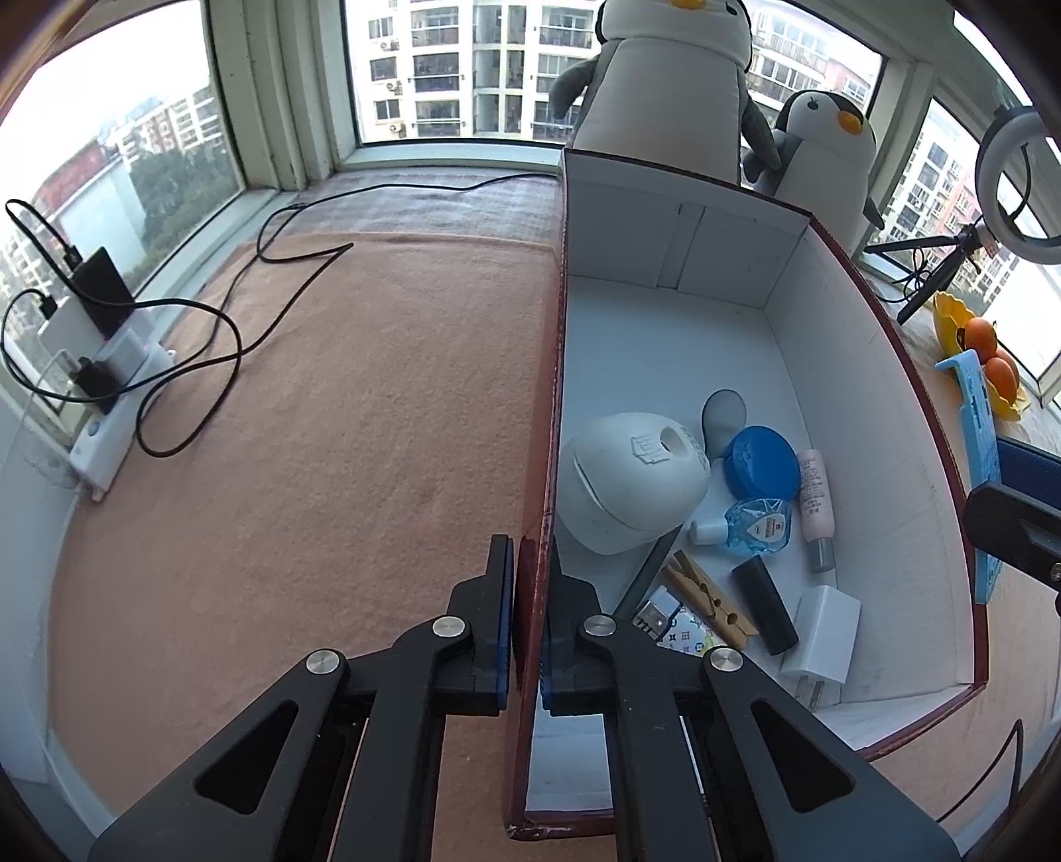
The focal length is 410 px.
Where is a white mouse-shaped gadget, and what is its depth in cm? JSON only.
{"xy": [630, 481], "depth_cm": 14.3}
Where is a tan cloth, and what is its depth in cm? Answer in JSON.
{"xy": [332, 431], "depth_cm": 21.5}
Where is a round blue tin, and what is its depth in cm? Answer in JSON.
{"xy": [761, 463], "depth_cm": 19.7}
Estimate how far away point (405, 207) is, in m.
0.351
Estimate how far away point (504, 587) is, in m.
0.093
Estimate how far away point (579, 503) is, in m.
0.150
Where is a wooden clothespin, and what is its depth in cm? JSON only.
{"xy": [710, 597], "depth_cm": 16.3}
